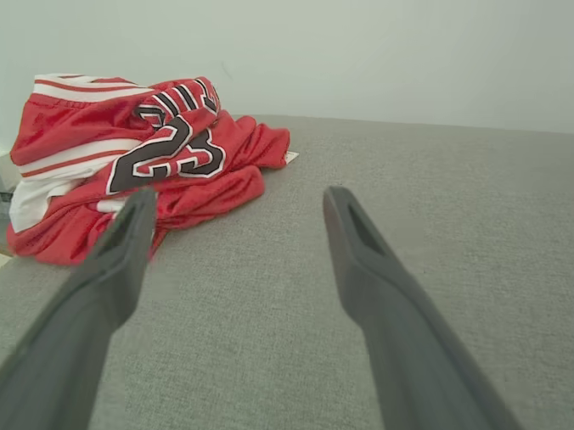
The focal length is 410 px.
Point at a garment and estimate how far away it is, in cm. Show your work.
Location: (118, 136)
Edges: (18, 168), (260, 173)
Apparent span = √((260 - 18)² + (173 - 168)²) = 242 px
Physical span ≈ 19.1 cm
Depth = focal length × physical span / apparent span = 410 × 19.1 / 242 = 32.4 cm
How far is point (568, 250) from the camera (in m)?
0.273
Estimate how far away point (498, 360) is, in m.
0.218
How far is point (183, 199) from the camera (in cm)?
31.1
